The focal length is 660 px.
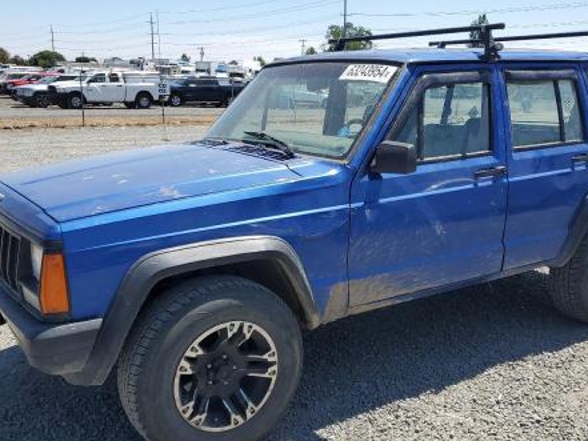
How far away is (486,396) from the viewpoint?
3.74 metres

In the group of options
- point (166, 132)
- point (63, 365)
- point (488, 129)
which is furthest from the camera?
point (166, 132)

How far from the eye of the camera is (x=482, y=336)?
461cm

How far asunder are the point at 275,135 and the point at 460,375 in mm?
1871

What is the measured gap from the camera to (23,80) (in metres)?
40.0

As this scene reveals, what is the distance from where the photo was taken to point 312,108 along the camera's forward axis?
4.09m

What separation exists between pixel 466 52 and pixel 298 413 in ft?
7.79

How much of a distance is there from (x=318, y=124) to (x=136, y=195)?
128cm

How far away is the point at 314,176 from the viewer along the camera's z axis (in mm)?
3341

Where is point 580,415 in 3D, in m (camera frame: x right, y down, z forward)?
(1.58, 1.07, 3.51)

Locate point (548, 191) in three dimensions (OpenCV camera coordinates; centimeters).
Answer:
(166, -19, 423)

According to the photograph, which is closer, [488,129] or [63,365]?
[63,365]

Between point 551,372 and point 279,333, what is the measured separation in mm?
1905

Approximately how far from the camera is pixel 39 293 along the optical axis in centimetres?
283

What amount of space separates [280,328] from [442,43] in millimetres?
2886

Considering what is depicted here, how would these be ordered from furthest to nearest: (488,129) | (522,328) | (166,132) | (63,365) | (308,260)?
1. (166,132)
2. (522,328)
3. (488,129)
4. (308,260)
5. (63,365)

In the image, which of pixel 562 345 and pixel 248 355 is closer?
pixel 248 355

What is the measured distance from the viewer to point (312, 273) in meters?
3.38

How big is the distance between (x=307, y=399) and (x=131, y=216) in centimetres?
155

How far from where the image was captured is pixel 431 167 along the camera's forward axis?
373cm

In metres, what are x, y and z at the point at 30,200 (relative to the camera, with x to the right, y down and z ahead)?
(-1.25, -0.09, 3.20)

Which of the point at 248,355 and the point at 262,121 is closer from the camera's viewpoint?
the point at 248,355

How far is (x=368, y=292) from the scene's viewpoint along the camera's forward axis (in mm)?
3625
